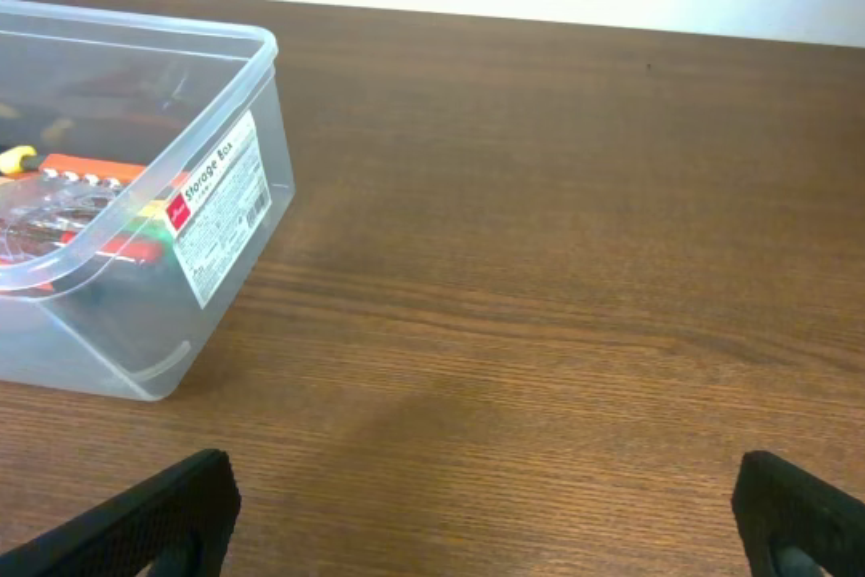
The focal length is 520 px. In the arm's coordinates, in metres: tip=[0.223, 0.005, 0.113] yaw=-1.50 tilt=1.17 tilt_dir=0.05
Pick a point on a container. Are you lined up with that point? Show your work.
Container: at (218, 178)
Spot straight below the gripper: below the picture
Gap right in the picture ~ -0.122 m
Gap up in the picture ~ 0.158 m
Picture right, in the arm's axes = (cos(yaw), sin(yaw)) = (cos(-1.50), sin(-1.50)) = (0.071, -0.997)
Picture up, in the arm's axes = (-sin(yaw), cos(yaw)) = (0.997, 0.071)
Move = gap right * picture right + gap up * picture up = -0.122 * (0.071, -0.997) + 0.158 * (0.997, 0.071) = (0.149, 0.133) m
Target = tip + move = (0.223, 0.005) + (0.149, 0.133) = (0.372, 0.138) m
Distance to move = sqrt(0.149**2 + 0.133**2) = 0.200 m
Lined up (within 0.02 m)? 0.200 >= 0.02, so no
